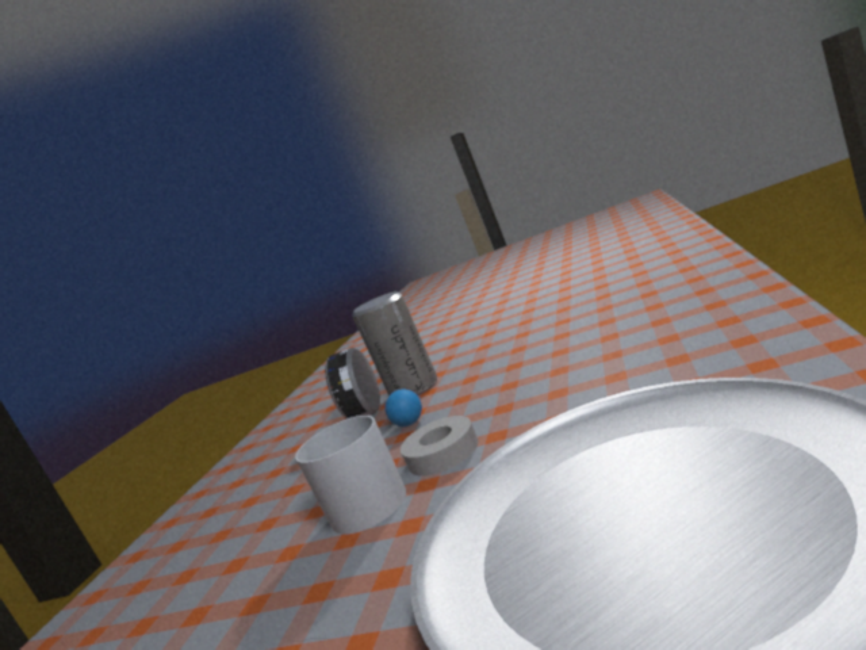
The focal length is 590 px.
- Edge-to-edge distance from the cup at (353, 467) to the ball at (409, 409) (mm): 97 mm
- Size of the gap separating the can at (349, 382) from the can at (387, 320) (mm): 9 mm
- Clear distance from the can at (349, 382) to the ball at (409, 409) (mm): 49 mm
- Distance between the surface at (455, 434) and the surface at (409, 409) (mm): 107 mm
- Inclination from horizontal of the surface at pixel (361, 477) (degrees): 89 deg
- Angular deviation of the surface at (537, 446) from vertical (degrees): 67 deg
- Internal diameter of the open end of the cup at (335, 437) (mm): 67 mm
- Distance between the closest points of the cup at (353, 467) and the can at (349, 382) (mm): 158 mm
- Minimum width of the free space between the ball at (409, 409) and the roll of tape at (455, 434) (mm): 53 mm
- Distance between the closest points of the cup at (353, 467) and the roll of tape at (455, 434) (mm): 14 mm
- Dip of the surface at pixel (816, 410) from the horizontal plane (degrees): 23 deg
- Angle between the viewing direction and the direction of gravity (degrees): 78 deg
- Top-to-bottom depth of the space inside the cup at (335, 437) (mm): 63 mm
